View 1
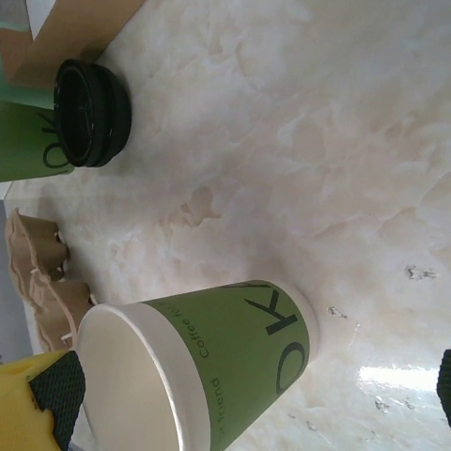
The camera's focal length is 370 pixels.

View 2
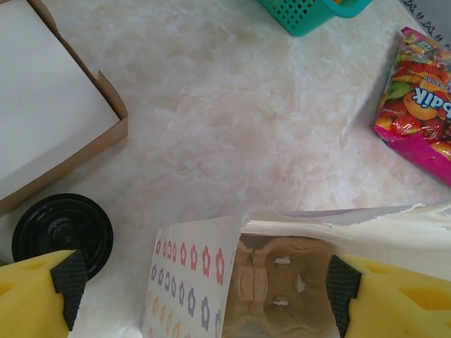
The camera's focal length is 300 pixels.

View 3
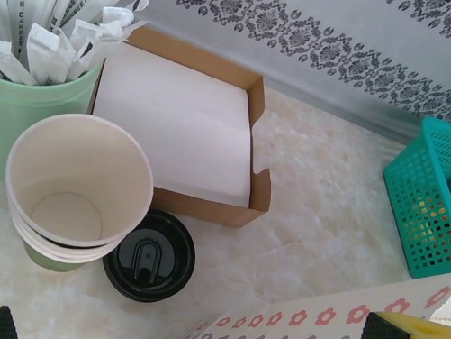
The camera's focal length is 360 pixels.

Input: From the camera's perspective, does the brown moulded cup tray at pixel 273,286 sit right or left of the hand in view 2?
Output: right
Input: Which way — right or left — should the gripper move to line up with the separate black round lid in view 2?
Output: left
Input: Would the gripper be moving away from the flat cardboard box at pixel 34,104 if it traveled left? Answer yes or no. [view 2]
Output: no
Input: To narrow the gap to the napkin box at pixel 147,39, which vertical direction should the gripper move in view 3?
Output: up
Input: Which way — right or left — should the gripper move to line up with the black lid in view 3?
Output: left
